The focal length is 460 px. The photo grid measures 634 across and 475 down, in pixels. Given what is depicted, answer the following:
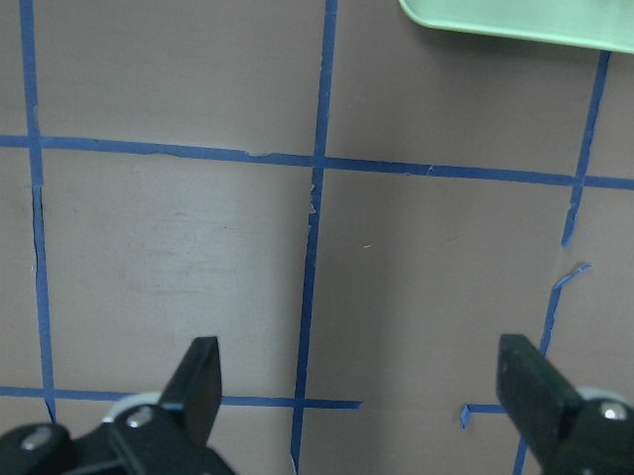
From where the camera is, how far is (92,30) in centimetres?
37.4

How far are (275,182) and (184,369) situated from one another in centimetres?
29.7

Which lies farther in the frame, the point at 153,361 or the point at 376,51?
the point at 153,361

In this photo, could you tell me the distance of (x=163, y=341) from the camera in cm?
43.8

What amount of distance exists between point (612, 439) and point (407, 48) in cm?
35.9

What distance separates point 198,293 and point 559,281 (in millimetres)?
342

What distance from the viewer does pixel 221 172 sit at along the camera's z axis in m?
0.404

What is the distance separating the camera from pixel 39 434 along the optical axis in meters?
0.094

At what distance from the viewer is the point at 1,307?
42.4cm

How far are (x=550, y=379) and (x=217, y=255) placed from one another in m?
0.341

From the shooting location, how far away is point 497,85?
397 millimetres

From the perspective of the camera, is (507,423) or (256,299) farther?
(507,423)

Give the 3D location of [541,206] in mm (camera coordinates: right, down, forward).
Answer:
(207, -28, 425)

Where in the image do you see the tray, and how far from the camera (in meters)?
[515,20], 0.383 meters

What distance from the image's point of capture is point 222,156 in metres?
0.401

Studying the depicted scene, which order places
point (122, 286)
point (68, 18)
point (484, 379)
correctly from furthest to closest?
point (484, 379) > point (122, 286) > point (68, 18)

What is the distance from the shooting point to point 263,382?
1.490 ft

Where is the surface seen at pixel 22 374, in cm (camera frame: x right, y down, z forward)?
(-27.8, 12.9, 44.1)
